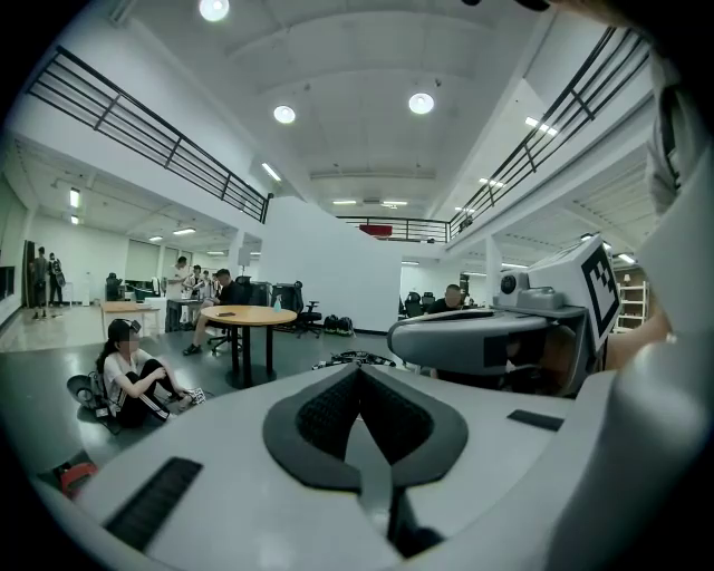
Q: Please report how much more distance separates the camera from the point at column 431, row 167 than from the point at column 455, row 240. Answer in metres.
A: That's about 0.70 m.
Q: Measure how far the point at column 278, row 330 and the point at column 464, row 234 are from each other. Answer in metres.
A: About 5.18 m apart.
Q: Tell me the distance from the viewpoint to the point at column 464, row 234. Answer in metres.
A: The point at column 464, row 234 sits about 3.89 m away.
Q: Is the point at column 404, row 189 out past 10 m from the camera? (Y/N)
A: N
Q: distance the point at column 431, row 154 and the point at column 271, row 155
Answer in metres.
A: About 5.13 m apart.
